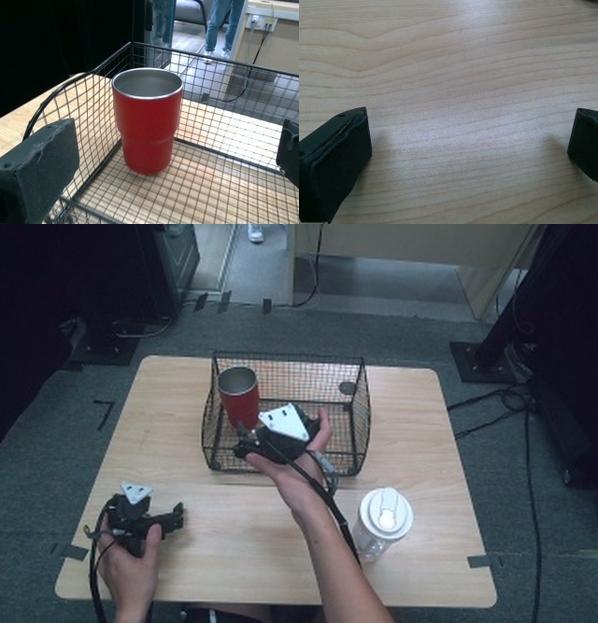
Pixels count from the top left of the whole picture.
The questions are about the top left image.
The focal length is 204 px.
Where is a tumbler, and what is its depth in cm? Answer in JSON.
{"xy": [148, 121], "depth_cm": 22.5}
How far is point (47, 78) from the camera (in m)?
1.211
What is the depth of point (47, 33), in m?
1.142
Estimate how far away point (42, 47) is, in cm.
113.4
